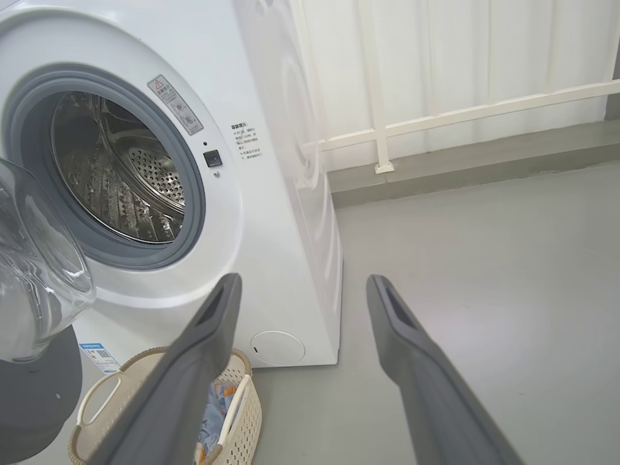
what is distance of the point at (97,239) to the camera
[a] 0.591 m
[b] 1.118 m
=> [a] 0.591 m
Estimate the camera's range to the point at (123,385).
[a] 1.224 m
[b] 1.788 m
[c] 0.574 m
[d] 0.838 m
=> [c] 0.574 m
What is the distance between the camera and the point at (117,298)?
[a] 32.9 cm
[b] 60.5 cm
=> [b] 60.5 cm
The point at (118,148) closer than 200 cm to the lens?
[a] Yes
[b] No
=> [a] Yes
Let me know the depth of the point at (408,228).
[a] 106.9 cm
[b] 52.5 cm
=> [a] 106.9 cm
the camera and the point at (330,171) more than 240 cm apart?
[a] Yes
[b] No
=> [b] No
